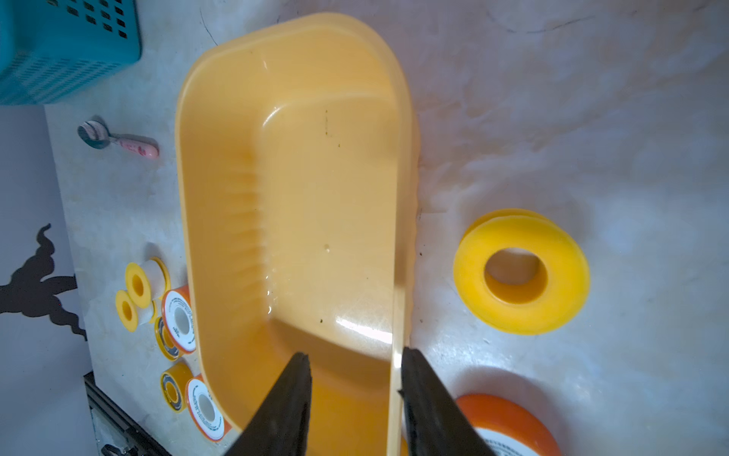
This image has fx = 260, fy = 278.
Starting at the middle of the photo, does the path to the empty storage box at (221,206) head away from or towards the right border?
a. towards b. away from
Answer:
b.
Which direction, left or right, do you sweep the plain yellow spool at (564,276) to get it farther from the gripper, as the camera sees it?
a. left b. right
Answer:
b.
